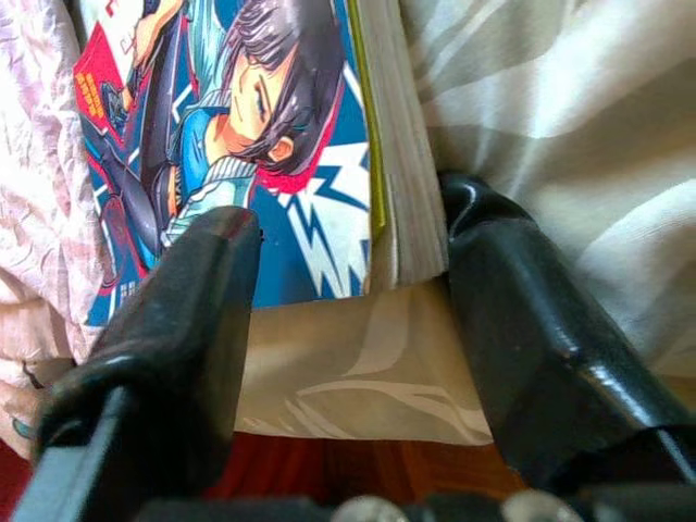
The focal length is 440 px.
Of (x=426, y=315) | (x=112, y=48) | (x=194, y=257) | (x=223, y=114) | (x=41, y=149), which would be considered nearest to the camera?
(x=194, y=257)

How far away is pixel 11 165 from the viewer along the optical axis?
0.964 feet

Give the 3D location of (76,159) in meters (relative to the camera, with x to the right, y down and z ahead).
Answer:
(-0.148, -0.054, 0.239)

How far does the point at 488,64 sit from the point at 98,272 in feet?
0.747

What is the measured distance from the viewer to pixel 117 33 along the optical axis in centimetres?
18.3

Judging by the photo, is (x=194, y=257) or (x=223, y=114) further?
(x=223, y=114)

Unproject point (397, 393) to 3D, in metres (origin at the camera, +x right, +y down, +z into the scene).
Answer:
(0.015, 0.038, 0.121)

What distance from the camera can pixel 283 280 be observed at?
0.107 meters

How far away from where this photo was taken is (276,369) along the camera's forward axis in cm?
14.7

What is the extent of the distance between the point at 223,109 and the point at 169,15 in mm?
51

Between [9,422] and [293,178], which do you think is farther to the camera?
[9,422]

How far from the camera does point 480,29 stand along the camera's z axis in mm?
76

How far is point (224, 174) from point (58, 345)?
0.300 meters

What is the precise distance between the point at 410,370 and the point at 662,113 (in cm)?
7.6

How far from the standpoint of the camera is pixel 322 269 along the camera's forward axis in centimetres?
9.4

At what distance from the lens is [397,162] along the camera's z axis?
0.264ft

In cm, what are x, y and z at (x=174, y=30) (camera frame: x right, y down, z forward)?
(-5.6, -7.5, 14.2)

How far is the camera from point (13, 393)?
1.210 feet

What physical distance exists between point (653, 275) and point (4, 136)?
1.224 ft

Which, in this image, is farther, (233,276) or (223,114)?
(223,114)

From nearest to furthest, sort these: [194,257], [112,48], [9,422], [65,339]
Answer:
[194,257] < [112,48] < [65,339] < [9,422]

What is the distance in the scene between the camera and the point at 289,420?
7.00 inches

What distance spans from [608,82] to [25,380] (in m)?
0.444
